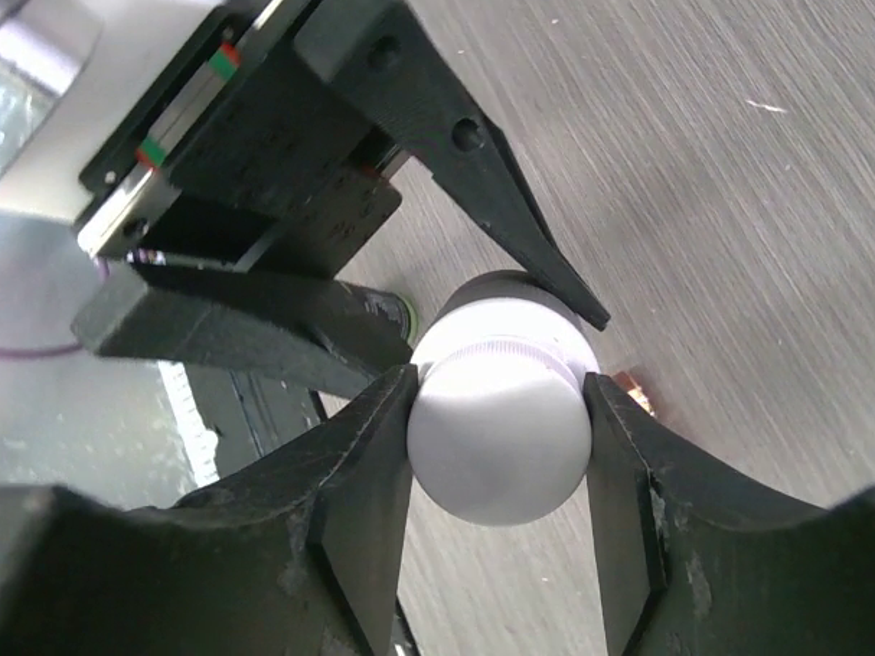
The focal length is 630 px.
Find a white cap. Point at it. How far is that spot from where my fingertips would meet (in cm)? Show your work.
Where the fingertips would meet: pixel (496, 382), depth ≈ 14.9 cm
White cap: pixel (499, 421), depth ≈ 12.9 cm
Forward = object depth − fingertip depth = 12.9 − 14.9 = -2.0 cm
Right of the fingertips ≈ 0.1 cm
Down from the fingertips ≈ 0.6 cm
Distance = √(forward² + right² + down²) = √((-2.0)² + 0.1² + 0.6²) = 2.1 cm
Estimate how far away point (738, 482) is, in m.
0.081
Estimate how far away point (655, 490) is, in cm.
7.9
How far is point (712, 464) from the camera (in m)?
0.089
